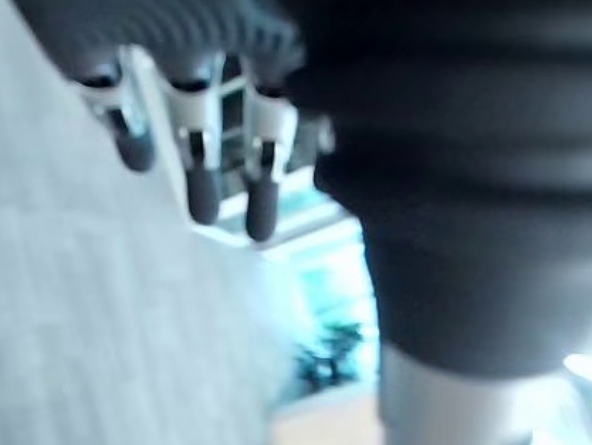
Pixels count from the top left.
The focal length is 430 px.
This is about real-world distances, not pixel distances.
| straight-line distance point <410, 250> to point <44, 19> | 70 mm |
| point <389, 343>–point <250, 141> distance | 86 mm |
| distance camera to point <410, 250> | 60 mm |
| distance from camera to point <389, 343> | 69 mm |
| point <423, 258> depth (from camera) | 60 mm |
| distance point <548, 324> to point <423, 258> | 18 mm |
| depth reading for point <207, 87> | 113 mm |
